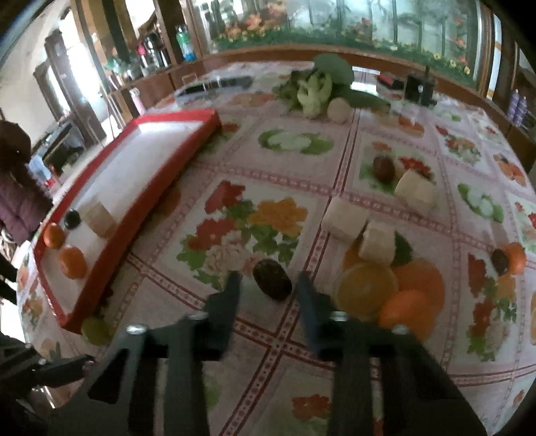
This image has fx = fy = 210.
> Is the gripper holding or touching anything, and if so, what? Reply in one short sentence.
The gripper's fingers are around a small dark oval object on the table.
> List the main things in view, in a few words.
Gripper, floral tablecloth, tray, fruit, pale blocks, windows
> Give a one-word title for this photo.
Tabletop
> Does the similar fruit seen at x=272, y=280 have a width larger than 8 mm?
yes
